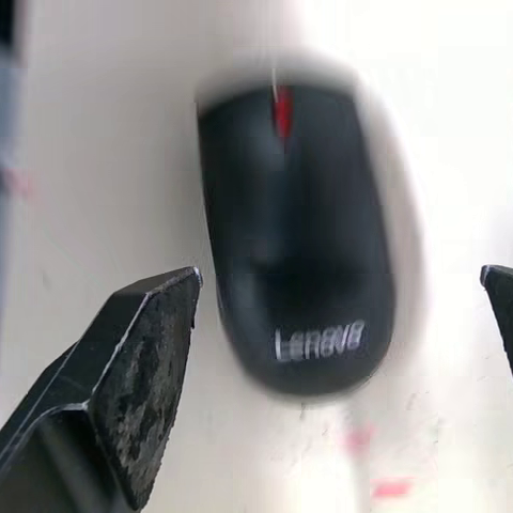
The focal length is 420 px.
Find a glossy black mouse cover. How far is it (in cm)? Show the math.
Location: (305, 278)
Opposite edges: (277, 89), (320, 394)
Apparent size = √((320 − 277)² + (394 − 89)²) = 308 px
Physical size ≈ 10.2 cm
Depth = focal length × physical size / apparent size = 420 × 10.2 / 308 = 13.9 cm
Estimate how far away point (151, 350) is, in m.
0.071
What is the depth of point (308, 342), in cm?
12.7
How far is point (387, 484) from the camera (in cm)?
14.7
